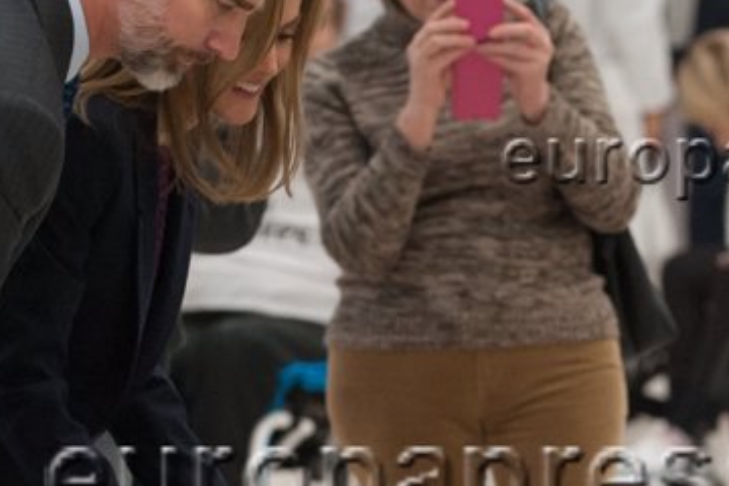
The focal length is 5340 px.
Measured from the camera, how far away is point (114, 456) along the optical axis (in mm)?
5358

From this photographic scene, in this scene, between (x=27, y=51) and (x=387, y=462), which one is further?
(x=387, y=462)

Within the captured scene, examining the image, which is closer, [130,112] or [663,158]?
[130,112]

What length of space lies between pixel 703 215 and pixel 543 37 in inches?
233

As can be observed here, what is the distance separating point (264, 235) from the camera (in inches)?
381

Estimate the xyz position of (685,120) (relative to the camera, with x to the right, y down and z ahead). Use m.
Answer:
(0.76, -0.29, 12.59)

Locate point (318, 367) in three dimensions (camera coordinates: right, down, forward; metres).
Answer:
(-0.08, 0.22, 9.37)

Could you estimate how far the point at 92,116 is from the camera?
5050 millimetres

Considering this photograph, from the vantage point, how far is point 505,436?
21.3 ft

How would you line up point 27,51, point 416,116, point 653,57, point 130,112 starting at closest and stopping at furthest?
point 27,51, point 130,112, point 416,116, point 653,57

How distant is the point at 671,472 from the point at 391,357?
285cm

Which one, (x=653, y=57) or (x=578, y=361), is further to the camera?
(x=653, y=57)

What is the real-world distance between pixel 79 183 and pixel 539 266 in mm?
1554

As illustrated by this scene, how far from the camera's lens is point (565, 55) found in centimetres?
663

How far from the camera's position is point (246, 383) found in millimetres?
9413

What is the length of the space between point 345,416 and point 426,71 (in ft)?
1.52

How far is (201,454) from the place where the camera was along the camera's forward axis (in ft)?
17.6

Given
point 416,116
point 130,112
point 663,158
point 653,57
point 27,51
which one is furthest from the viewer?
point 653,57

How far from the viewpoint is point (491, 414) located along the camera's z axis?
6497 mm

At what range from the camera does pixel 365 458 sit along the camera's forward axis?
6671mm

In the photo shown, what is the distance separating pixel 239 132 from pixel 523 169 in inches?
47.5

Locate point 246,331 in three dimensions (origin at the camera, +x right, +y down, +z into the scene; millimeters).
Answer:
(-209, 155, 9413)

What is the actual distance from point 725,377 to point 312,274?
156 centimetres
